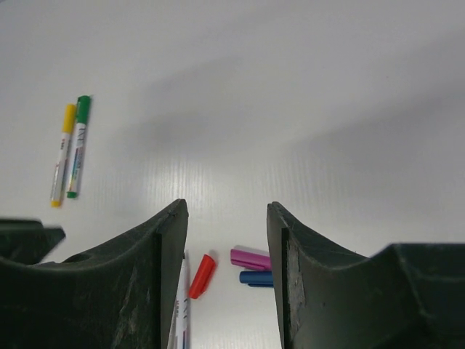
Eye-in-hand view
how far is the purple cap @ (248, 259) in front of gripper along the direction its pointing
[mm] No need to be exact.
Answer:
23 millimetres
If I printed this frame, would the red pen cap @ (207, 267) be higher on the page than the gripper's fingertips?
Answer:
No
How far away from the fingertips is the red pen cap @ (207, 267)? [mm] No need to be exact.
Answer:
147 millimetres
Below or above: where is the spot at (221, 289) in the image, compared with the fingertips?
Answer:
Below
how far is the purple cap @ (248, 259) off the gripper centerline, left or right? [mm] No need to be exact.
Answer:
Right by 12 millimetres
